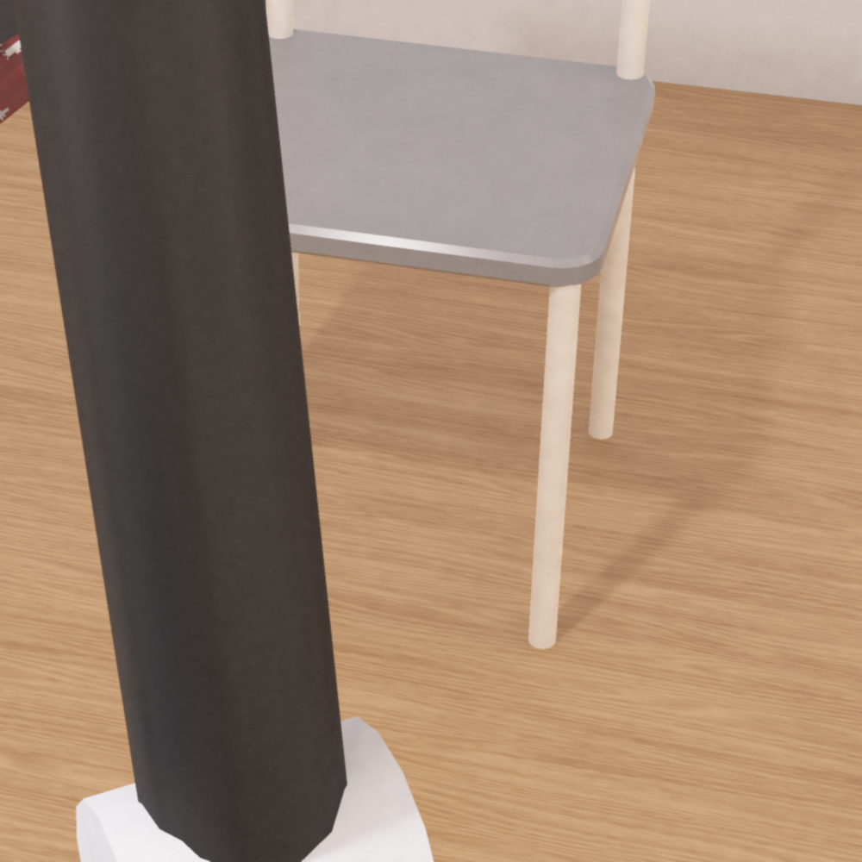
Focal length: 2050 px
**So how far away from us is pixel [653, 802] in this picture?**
Close to 192 centimetres.

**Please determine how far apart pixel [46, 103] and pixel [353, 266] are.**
I'd say 210 centimetres.

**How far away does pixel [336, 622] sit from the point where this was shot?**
The camera is 212 centimetres from pixel [336, 622].

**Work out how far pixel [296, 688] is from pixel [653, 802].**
About 129 centimetres, straight-line.

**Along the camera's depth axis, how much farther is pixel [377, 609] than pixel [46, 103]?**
Estimated 153 centimetres.

